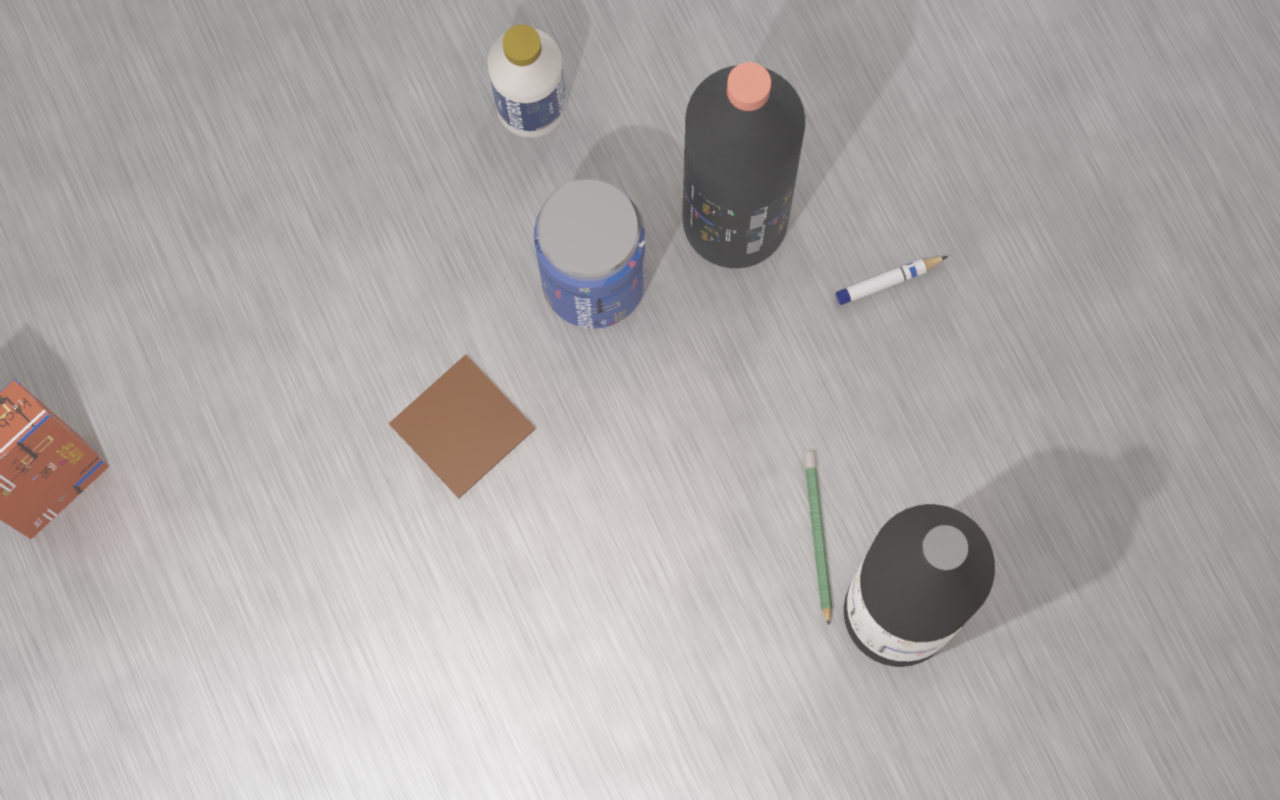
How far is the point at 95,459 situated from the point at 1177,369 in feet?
2.863

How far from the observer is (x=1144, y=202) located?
192.2 centimetres

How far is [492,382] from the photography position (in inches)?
74.25

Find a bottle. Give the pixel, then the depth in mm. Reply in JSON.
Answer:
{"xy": [527, 81], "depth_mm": 1835}

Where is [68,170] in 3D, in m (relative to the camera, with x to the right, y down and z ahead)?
(-0.476, -0.191, 1.936)

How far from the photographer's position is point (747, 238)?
72.10 inches

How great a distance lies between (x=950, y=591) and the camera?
1.579m

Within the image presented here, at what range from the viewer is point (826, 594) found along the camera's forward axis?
72.50 inches

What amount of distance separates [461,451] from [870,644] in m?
0.364

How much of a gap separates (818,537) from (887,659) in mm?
115

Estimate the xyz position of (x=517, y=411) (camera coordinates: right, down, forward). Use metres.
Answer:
(-0.099, 0.009, 1.880)

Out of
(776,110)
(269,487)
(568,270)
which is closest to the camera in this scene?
(776,110)

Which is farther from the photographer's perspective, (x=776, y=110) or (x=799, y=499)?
(x=799, y=499)

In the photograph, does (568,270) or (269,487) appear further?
(269,487)

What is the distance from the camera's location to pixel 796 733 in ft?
5.989

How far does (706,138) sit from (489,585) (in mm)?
417

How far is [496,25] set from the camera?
1.962m

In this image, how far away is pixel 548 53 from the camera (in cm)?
183.7
